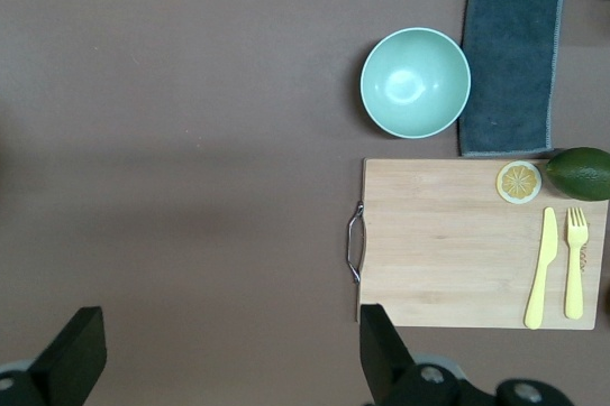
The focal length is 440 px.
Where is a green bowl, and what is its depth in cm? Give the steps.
Pixel: (415, 80)
Endpoints: (415, 28), (415, 138)
Apparent span = 138 - 28 = 110 px
Real span ~ 13.5 cm
Depth = focal length * real span / apparent span = 440 * 13.5 / 110 = 54.0 cm
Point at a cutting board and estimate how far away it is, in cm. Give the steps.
Pixel: (451, 258)
Endpoints: (481, 326), (485, 159)
Apparent span = sqrt((485 - 481)**2 + (326 - 159)**2) = 167 px
Real span ~ 23.6 cm
Depth = focal length * real span / apparent span = 440 * 23.6 / 167 = 62.2 cm
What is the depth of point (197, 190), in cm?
60.0
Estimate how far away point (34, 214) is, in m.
0.610
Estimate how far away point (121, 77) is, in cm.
58.3
